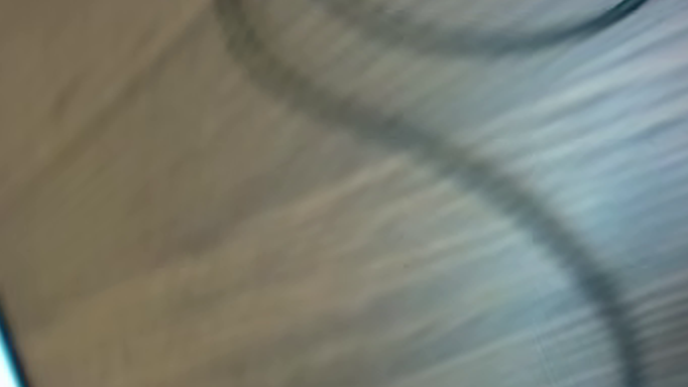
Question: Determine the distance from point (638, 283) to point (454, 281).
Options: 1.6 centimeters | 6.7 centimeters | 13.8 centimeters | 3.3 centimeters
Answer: 6.7 centimeters

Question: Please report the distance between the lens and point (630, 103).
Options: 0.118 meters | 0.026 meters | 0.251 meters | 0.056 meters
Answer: 0.251 meters

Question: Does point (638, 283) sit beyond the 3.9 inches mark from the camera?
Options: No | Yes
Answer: Yes

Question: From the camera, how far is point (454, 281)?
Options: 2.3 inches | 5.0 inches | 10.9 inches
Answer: 10.9 inches

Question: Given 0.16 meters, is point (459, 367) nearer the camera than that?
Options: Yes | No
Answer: No

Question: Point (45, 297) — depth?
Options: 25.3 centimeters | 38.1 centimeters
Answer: 38.1 centimeters

